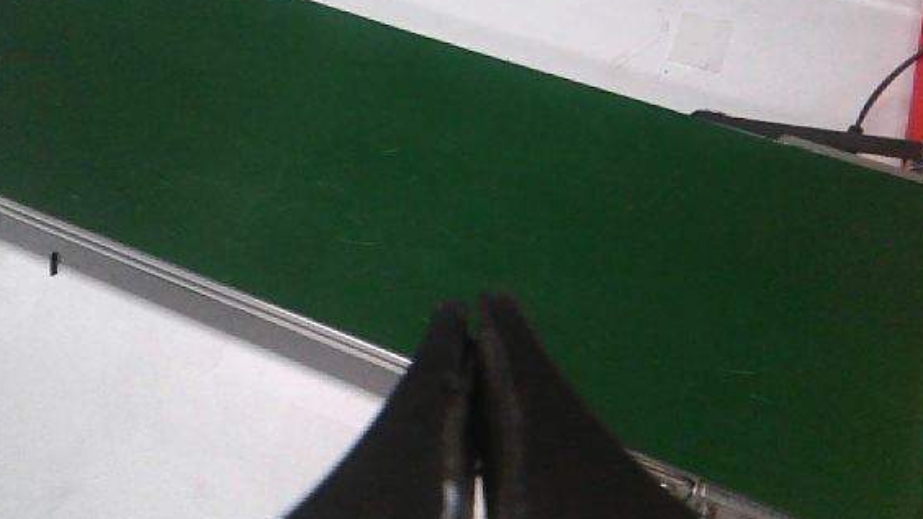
In this picture, the green conveyor belt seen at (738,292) is left of the gripper or right? Answer in a sentence.
To grasp the green conveyor belt, the jaws have to slide right.
How far to go forward till I'm level with the green conveyor belt? Answer in a sentence.
Depth-wise, along the approach, the green conveyor belt lies in front of the fingers by 7.0 in.
